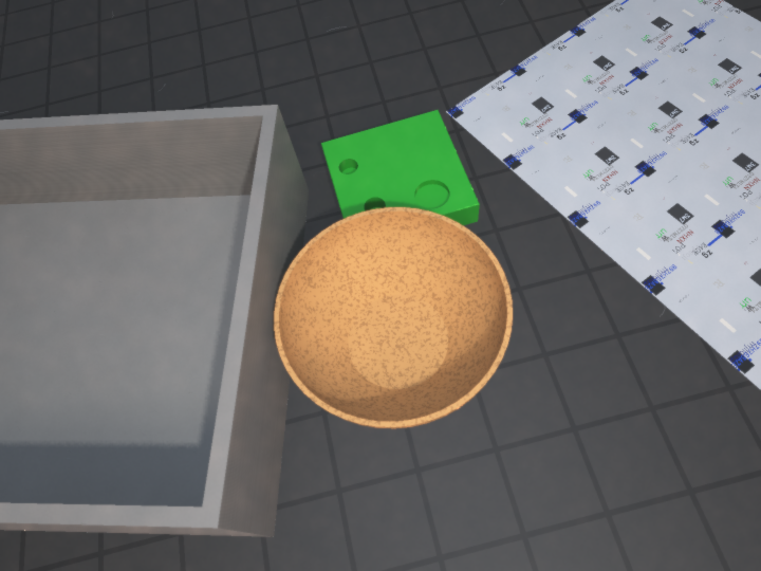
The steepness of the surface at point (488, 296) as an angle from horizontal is 64 deg.
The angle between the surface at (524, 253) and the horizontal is 0 deg.
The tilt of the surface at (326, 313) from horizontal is 50 deg.
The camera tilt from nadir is 27 deg.
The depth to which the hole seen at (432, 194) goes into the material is 4 mm.
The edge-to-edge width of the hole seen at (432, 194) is 20 mm.
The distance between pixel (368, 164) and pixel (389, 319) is 99 mm.
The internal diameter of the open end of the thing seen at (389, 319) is 107 mm.
